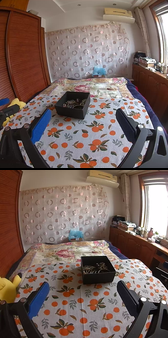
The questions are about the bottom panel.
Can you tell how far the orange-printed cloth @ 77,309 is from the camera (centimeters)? 22.1 centimeters
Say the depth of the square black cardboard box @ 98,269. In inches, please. 14.5 inches
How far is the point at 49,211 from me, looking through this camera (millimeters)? 1729 millimeters
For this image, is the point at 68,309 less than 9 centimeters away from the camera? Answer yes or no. No
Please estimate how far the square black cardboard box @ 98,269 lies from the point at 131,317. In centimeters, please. 24.4 centimeters
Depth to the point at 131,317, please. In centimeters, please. 18.0 centimeters
